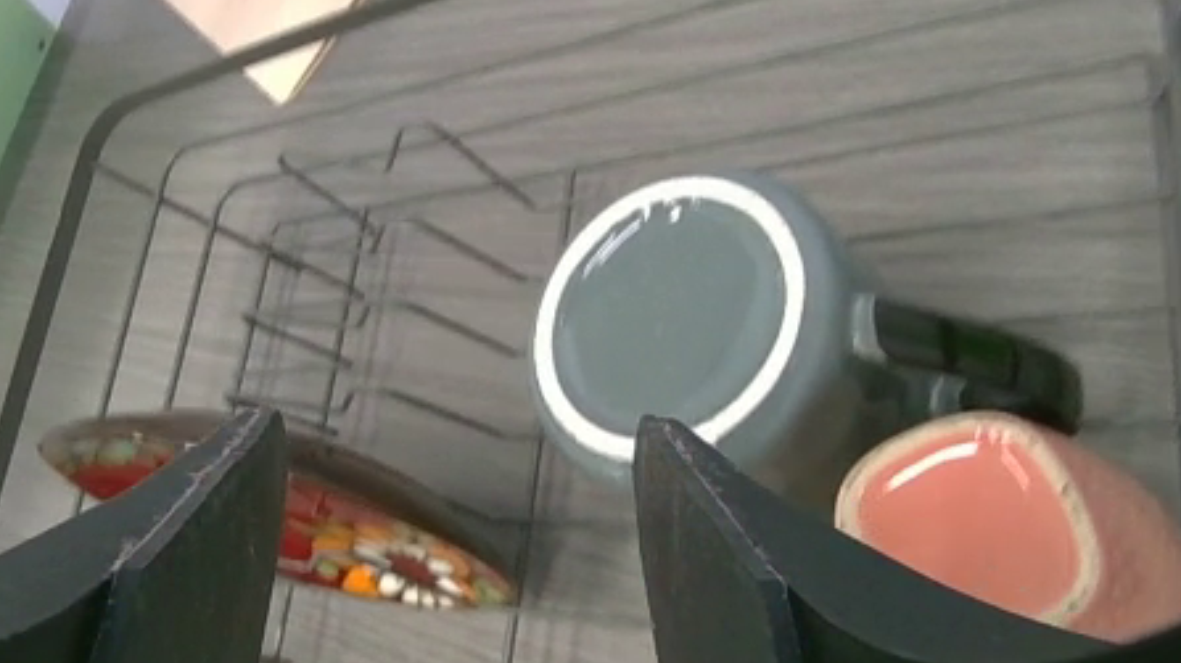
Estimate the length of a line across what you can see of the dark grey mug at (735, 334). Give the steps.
Actual span ≈ 12.5 cm
Edges: (540, 305), (1078, 385)
Span in the image = √((1078 - 540)² + (385 - 305)²) = 544 px
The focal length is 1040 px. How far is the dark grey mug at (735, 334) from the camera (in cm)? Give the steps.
Distance = focal length × actual span / span in the image = 1040 × 12.5 / 544 = 23.9 cm
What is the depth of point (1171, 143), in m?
0.29
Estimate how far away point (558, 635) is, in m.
0.35
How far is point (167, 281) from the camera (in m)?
0.57
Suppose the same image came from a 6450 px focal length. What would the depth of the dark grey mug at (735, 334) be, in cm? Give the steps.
Distance = focal length × actual span / span in the image = 6450 × 12.5 / 544 = 148.2 cm
